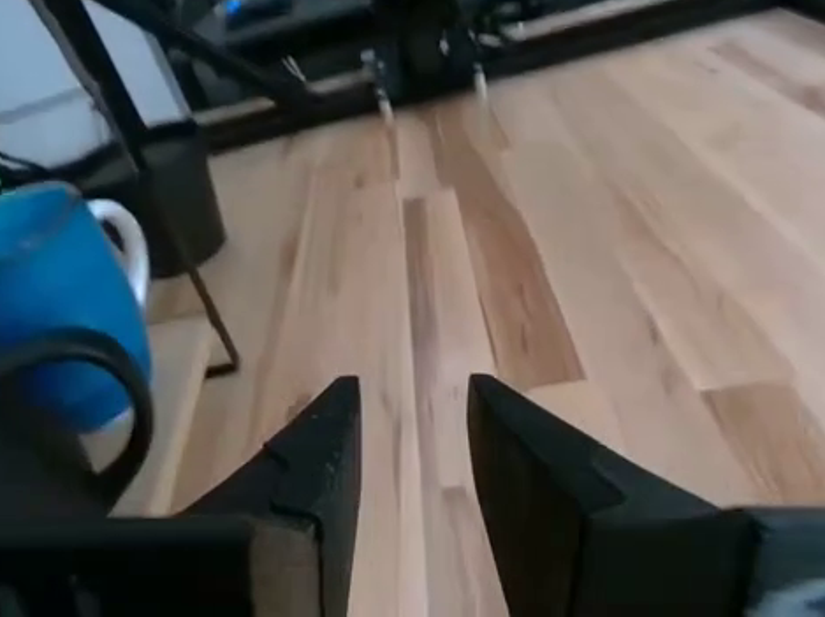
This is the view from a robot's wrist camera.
The distance from the camera to the blue mug @ (29, 290) is 0.230 m.
The TCP must translate sideways to align with the blue mug @ (29, 290), by 0.146 m left.
